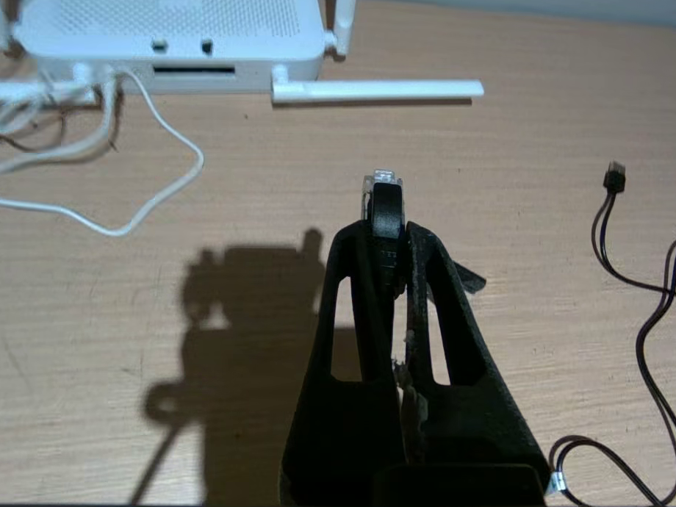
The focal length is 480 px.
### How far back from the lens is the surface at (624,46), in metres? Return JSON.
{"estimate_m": 0.522}

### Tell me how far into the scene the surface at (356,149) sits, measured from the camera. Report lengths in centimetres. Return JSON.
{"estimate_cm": 38.5}

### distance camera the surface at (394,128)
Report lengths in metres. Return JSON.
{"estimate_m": 0.402}

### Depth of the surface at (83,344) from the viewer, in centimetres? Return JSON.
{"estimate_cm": 28.6}

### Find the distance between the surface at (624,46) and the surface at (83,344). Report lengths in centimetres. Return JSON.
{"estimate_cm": 59.1}

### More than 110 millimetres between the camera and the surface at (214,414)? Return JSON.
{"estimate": true}

